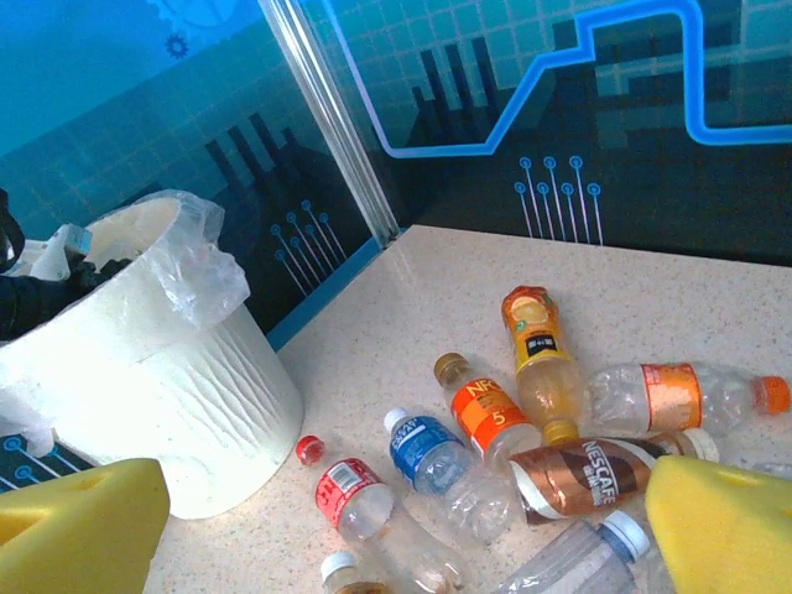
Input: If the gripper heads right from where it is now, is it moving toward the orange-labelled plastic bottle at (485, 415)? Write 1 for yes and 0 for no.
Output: 1
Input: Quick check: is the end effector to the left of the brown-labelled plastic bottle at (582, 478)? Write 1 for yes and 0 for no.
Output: 1
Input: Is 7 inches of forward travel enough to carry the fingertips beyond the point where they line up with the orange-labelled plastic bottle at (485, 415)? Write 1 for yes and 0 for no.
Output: 0
